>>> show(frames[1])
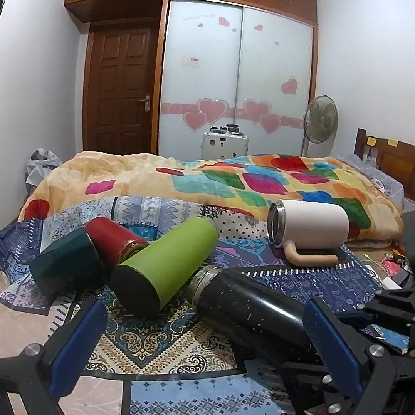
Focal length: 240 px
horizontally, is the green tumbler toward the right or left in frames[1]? Left
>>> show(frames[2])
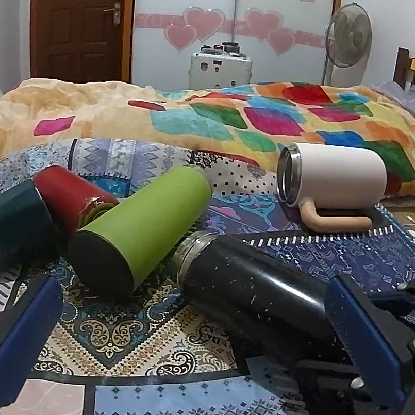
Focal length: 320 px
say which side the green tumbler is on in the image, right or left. Left
